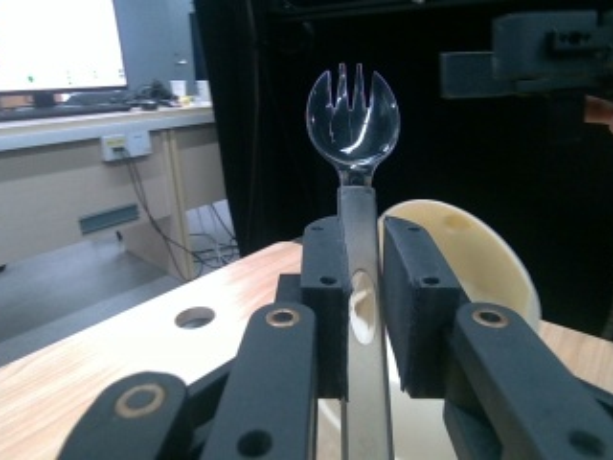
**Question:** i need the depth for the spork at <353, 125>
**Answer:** 0.5 feet.

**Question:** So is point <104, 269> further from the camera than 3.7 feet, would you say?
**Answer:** Yes.

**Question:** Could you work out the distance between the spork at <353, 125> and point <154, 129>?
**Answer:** 5.1 feet.

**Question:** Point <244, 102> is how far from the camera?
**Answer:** 4.8 feet.

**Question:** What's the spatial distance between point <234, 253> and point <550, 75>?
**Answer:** 6.1 feet.

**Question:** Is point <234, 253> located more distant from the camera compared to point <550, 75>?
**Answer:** Yes.

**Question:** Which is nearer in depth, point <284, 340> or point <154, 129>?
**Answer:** Point <284, 340>.

